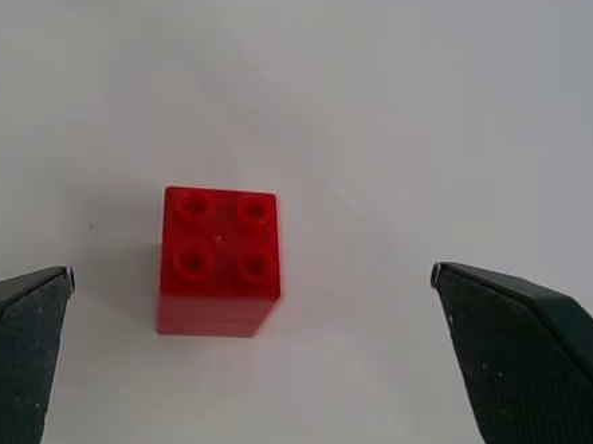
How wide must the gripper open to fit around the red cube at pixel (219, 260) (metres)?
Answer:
0.029 metres
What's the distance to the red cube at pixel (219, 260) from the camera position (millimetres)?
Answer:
127 millimetres
